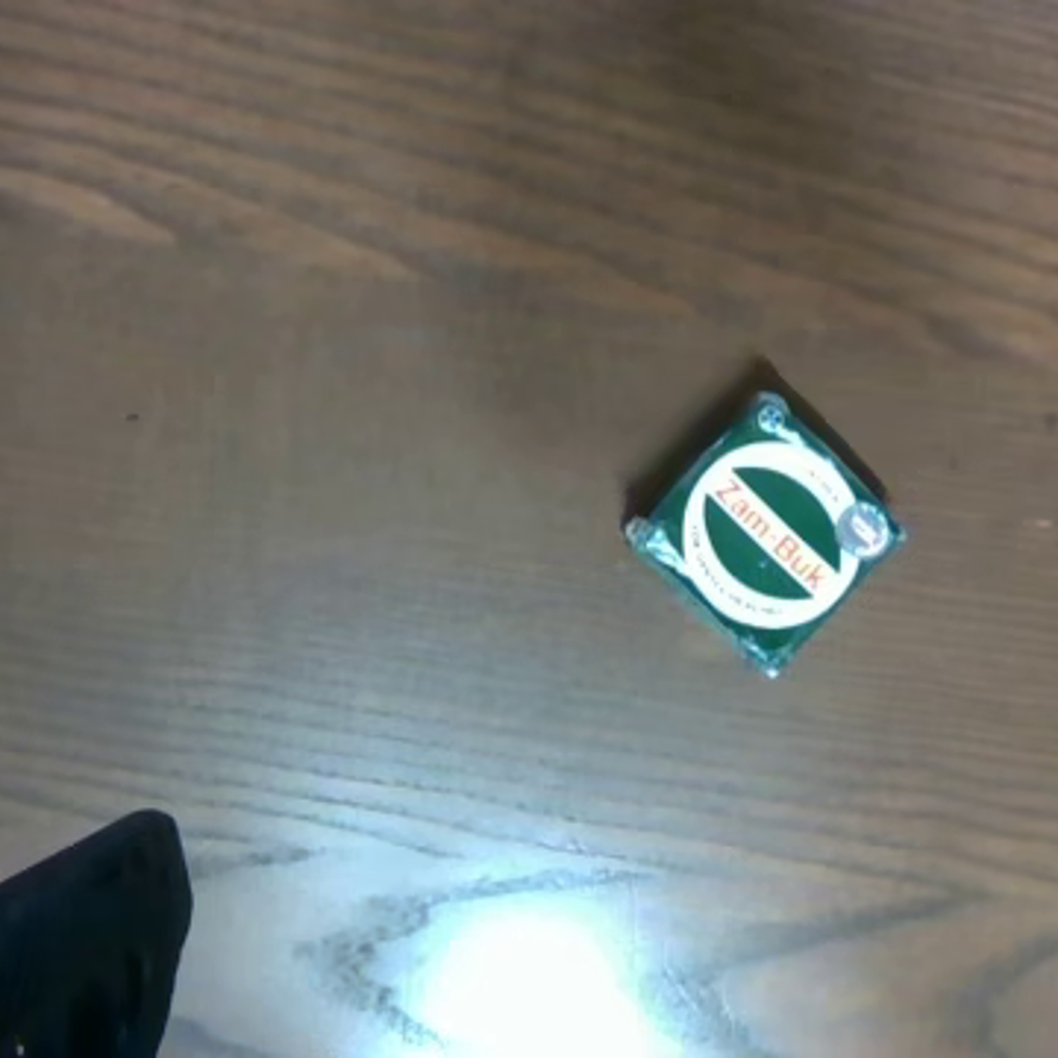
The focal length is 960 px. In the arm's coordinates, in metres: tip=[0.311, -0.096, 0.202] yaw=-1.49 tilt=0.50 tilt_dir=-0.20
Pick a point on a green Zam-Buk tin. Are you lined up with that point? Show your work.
Green Zam-Buk tin: at (771, 530)
Where the gripper would land: (544, 649)
Error right in the image ≈ 0.066 m
Error up in the image ≈ 0.039 m
Image right, in the arm's axes = (cos(yaw), sin(yaw)) = (cos(-1.49), sin(-1.49)) = (0.081, -0.997)
Image up, in the arm's axes = (-sin(yaw), cos(yaw)) = (0.997, 0.081)
Move = error right * image right + error up * image up = 0.066 * (0.081, -0.997) + 0.039 * (0.997, 0.081) = (0.044, -0.063) m
Target = tip + move = (0.311, -0.096) + (0.044, -0.063) = (0.355, -0.159) m
Distance to move = sqrt(0.044^2 + (-0.063)^2) = 0.077 m
Lined up (within 0.02 m)? 0.077 >= 0.02, so no
